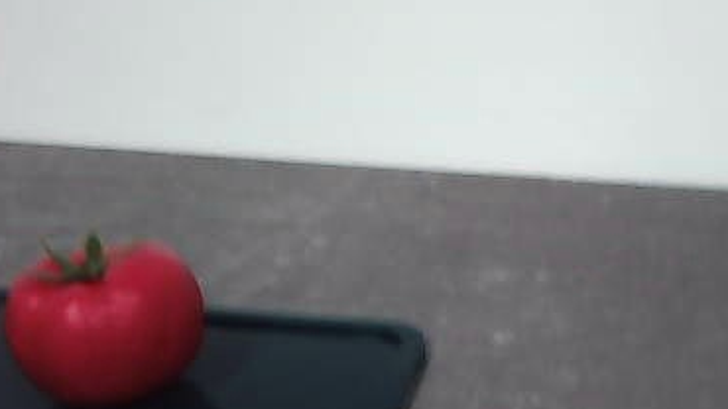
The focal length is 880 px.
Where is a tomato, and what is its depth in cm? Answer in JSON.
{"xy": [107, 321], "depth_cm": 37.8}
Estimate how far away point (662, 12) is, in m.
0.665
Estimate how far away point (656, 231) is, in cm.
62.9
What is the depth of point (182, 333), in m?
0.401
